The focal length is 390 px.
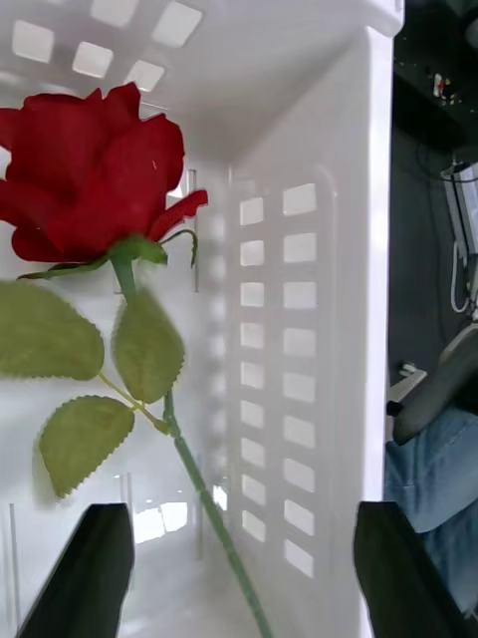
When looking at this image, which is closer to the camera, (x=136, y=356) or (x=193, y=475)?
(x=136, y=356)

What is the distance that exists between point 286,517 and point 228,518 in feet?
0.174

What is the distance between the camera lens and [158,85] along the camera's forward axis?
189 millimetres

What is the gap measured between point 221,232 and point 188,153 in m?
0.051

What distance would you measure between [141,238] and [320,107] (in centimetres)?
10.8

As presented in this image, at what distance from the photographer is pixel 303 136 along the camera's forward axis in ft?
0.654

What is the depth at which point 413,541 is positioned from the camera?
9.2 centimetres

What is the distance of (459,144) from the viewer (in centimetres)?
154.7

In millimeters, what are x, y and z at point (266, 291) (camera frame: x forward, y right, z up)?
(228, 19, 17)

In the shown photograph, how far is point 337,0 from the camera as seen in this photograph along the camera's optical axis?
0.490 feet

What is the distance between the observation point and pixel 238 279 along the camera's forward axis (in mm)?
245

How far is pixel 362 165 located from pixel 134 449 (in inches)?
7.60

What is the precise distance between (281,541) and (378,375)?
4.92 inches

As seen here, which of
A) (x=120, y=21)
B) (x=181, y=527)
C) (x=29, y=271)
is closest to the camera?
(x=120, y=21)

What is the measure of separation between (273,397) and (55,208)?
5.93 inches

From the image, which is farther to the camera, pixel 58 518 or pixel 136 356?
pixel 58 518

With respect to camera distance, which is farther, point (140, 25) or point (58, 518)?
point (58, 518)

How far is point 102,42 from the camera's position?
0.162 meters

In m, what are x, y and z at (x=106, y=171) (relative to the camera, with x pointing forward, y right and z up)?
(0.150, -0.049, 0.057)

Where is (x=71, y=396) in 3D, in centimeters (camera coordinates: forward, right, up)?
(20.8, -8.7, -4.0)

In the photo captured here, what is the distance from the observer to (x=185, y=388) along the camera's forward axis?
9.59 inches

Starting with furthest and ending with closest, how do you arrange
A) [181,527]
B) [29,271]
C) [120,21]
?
[181,527] → [29,271] → [120,21]

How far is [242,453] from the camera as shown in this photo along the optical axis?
0.842 ft
